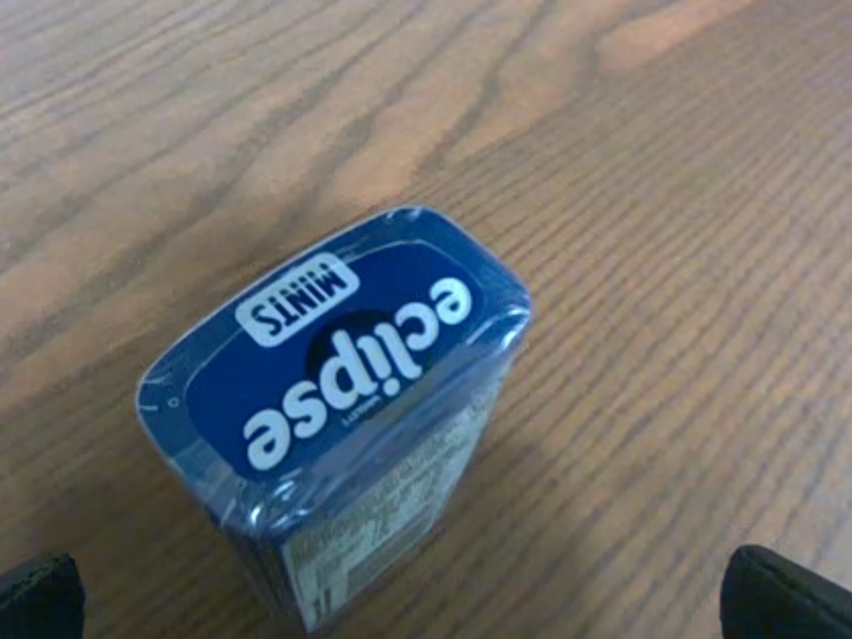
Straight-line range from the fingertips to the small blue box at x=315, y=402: 4.6 cm.
